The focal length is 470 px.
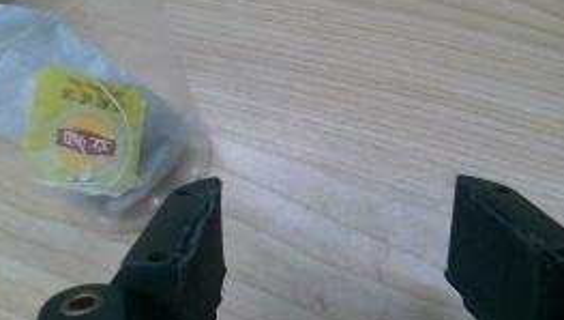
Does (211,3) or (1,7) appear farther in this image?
(211,3)

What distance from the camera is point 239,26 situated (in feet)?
0.614

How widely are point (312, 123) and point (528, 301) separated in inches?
3.79

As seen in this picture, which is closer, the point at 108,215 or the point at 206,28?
the point at 108,215

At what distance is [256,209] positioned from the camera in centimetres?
14.0

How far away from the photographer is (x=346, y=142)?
14.9 cm

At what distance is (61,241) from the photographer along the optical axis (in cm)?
14.4

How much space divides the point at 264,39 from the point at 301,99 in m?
0.035

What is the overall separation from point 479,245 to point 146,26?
15.7 centimetres

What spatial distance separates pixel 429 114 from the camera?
5.90 inches

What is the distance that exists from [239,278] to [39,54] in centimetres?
8.0

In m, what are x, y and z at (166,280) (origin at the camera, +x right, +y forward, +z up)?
(-0.016, 0.066, -0.017)

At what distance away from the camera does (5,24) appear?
4.83 inches

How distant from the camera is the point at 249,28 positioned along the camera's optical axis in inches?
7.31

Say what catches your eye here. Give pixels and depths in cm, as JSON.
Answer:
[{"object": "cup", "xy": [39, 61], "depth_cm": 12.5}, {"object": "yellow-tagged tea bag", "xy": [80, 147], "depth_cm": 12.5}]

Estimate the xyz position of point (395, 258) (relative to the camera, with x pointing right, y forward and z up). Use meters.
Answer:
(0.031, 0.125, -0.027)

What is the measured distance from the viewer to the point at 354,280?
0.123 meters

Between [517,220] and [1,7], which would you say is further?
[1,7]
